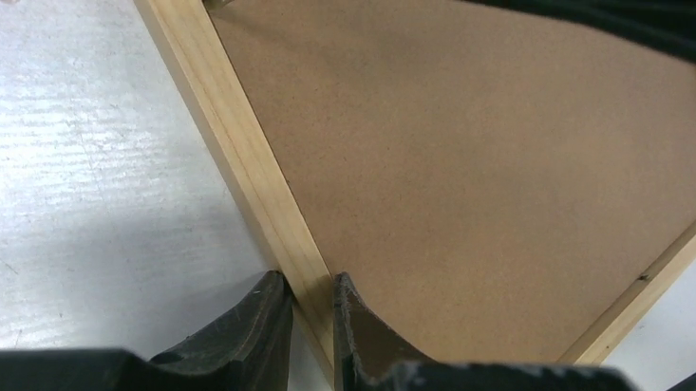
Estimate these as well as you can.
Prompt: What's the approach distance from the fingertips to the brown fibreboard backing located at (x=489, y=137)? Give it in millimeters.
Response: 78

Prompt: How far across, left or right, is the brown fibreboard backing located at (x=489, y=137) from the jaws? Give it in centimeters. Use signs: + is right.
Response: 8.3

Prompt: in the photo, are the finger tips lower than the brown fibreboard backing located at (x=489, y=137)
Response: yes

